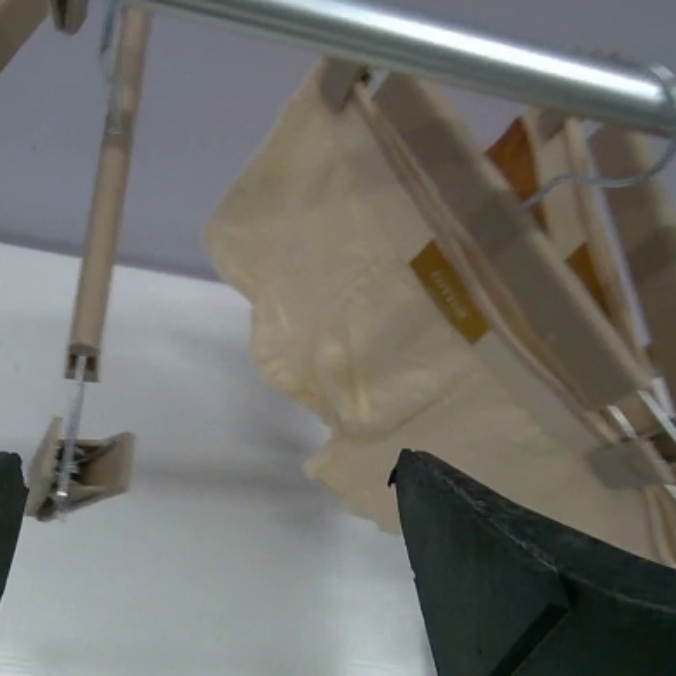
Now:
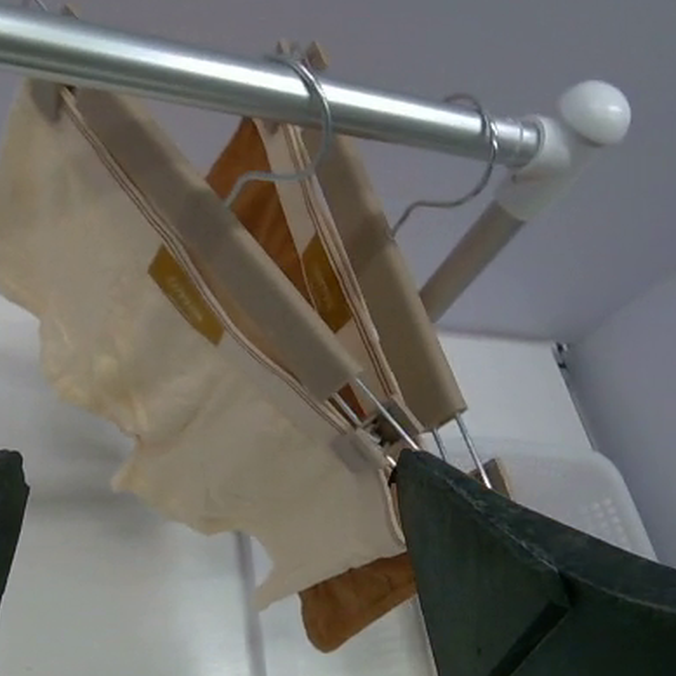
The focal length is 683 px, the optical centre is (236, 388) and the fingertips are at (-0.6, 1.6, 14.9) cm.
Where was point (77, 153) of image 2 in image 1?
[356, 145]
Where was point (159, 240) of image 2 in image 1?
[429, 236]
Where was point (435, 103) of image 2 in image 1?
out of view
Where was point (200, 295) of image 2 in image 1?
[468, 293]
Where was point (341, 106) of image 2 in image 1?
out of view
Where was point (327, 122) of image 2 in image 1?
out of view
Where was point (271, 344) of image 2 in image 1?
[546, 348]
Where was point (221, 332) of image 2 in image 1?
[485, 331]
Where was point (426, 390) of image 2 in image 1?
out of view
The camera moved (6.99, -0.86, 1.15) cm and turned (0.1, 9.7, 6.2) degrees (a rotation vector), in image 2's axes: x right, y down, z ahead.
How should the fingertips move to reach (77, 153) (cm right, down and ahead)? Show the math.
Same point in image 1: (356, 145)
Lens distortion: small
With the camera's turn undone = (356, 145) rotated by (-0.1, -9.7, -6.2) degrees = (213, 144)
Disparity in x = 213 - 77 = 136 px
Pixels from centre = 213 - 236 = -23 px
Depth = (focal length * move right - pixels from centre * move ahead) / disparity = (683 * 6.99 - (-23) * 1.15) / 136 = (4774.17 - (-26.45)) / 136 = 4800.62 / 136 = 35.3 cm
Right of the camera = (x - centre x) * depth / focal length = (77 - 236) * 35.3 / 683 = -8.2 cm
Down from the camera = (y - centre y) * depth / focal length = (153 - 388) * 35.3 / 683 = -12.1 cm
From the fingertips = (right, down, depth) - fingertips = (-8.2, -12.1, 35.3) - (-0.6, 1.6, 14.9) = (-7.6, -13.7, 20.4) cm
Between the fingers? no
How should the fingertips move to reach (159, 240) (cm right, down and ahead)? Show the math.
Same point in image 1: (429, 236)
Lens distortion: small
With the camera's turn undone = (429, 236) rotated by (-0.1, -9.7, -6.2) degrees = (292, 229)
Disparity in x = 292 - 159 = 133 px
Pixels from centre = 292 - 236 = 56 px
Depth = (focal length * move right - pixels from centre * move ahead) / disparity = (683 * 6.99 - 56 * 1.15) / 133 = (4774.17 - 64.4) / 133 = 4709.77 / 133 = 35.4 cm
Right of the camera = (x - centre x) * depth / focal length = (159 - 236) * 35.4 / 683 = -4.0 cm
Down from the camera = (y - centre y) * depth / focal length = (240 - 388) * 35.4 / 683 = -7.7 cm
From the fingertips = (right, down, depth) - fingertips = (-4.0, -7.7, 35.4) - (-0.6, 1.6, 14.9) = (-3.4, -9.3, 20.5) cm
Between the fingers? no
